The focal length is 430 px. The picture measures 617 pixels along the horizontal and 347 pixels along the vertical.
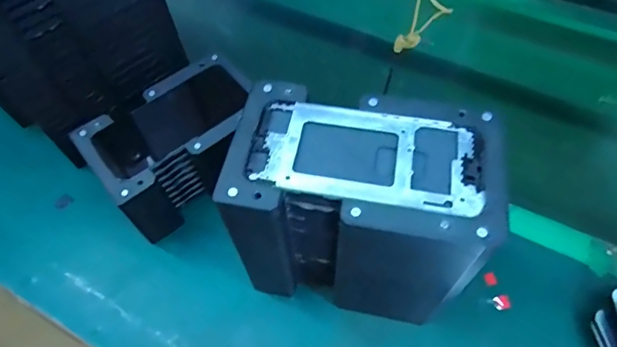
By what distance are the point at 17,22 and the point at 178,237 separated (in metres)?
0.266

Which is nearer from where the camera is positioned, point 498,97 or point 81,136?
point 81,136

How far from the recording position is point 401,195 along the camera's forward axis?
28.2cm

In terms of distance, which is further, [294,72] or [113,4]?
[294,72]

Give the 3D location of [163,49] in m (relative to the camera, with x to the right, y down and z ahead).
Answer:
(-0.174, -0.148, 0.515)

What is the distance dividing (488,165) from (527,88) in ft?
1.958

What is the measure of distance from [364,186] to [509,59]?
0.627 metres

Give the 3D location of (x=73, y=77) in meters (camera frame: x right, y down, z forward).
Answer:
(-0.263, -0.107, 0.480)

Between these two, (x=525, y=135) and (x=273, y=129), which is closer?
(x=273, y=129)

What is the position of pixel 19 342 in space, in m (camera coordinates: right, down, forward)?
(-0.629, 0.366, 0.935)

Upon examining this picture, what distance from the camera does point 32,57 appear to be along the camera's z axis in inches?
17.25

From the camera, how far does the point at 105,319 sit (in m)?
0.447

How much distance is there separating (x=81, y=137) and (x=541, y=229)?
0.508m

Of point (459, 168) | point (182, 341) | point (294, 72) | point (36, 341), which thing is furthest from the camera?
point (36, 341)

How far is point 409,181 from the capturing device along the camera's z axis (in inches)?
11.30

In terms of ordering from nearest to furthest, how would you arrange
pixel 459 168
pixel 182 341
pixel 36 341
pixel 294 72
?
pixel 459 168 < pixel 182 341 < pixel 294 72 < pixel 36 341

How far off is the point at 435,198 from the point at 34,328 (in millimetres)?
1009

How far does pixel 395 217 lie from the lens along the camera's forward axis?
0.900 feet

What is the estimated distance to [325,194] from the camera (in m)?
0.287

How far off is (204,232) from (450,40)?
0.566m

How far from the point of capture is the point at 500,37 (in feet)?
2.496

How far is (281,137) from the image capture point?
0.310 metres

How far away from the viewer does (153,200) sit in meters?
0.429
